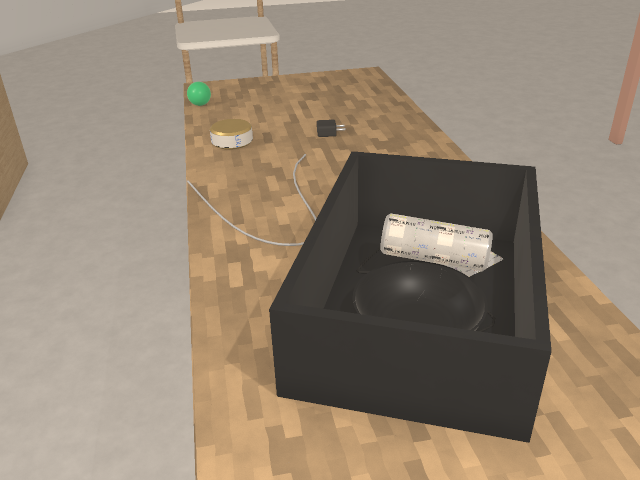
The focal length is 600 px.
Looking through the camera, the plug at (328, 128) is about 1.23 meters away.
The z-distance from the camera to the can at (231, 133) is 1.19 meters.
From the viewpoint, point (328, 81) is farther than point (215, 254) by approximately 0.67 meters.
The distance from the camera to point (463, 148) is 2.66 meters.
From where the picture was taken, point (315, 241) is about 0.69 meters away.
